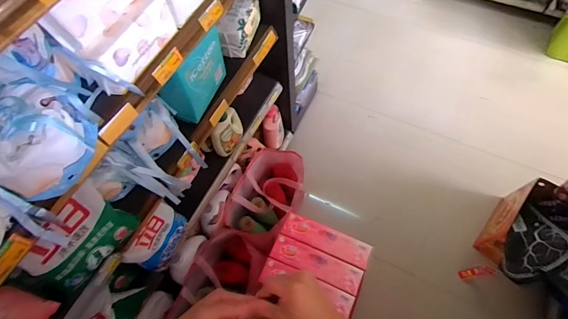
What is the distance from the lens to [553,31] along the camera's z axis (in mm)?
1925

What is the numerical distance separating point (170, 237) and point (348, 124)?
6.219 feet

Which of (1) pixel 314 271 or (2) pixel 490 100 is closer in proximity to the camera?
(1) pixel 314 271

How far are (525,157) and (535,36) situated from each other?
0.756 m

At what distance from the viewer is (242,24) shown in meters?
1.031

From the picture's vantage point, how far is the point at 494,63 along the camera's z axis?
84.75 inches

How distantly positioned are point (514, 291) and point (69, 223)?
1667mm

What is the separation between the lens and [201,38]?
31.22 inches

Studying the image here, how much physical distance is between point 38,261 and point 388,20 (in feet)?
7.788

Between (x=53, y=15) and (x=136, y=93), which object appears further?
(x=136, y=93)

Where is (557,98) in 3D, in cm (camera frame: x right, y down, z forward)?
(167.9, -37.8, 200.7)

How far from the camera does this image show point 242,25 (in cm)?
102.8

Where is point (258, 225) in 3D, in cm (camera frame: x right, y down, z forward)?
(-10.6, 27.8, 137.6)

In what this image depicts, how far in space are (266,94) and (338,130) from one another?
1.396 metres

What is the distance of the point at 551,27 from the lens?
1.972 m

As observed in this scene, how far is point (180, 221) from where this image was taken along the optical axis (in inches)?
39.49

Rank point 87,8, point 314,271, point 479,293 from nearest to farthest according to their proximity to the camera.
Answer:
point 87,8
point 314,271
point 479,293

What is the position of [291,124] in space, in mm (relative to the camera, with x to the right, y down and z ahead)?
(41, -181, 1706)

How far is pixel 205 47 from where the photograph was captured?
842 millimetres

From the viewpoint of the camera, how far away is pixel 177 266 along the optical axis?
1.162m

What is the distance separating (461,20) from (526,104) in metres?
0.685

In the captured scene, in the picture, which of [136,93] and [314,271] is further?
[314,271]

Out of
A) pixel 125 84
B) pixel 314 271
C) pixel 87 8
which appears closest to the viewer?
pixel 87 8
